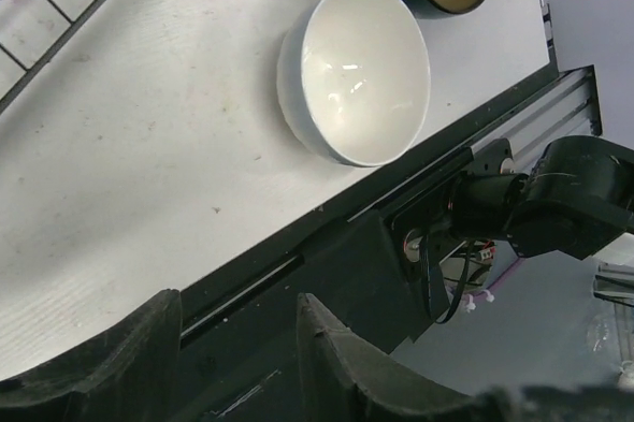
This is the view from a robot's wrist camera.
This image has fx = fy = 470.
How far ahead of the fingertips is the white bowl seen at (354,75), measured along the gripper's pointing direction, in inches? Approximately 10 in.
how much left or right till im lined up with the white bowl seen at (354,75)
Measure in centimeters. 8 cm right.
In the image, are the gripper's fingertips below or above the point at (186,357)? Above.
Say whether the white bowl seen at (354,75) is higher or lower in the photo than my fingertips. Higher.
